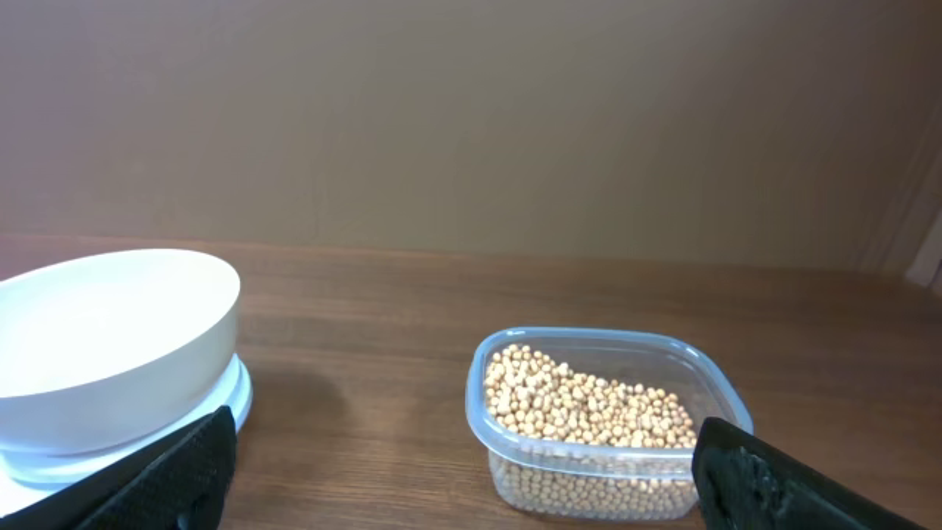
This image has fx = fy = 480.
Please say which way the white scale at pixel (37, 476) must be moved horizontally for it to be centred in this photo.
right
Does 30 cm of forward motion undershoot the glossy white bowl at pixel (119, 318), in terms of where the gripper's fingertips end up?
no
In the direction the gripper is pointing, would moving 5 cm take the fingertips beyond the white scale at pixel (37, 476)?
no
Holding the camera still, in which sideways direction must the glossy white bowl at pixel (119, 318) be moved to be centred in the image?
right
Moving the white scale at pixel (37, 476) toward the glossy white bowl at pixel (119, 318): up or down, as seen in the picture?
up
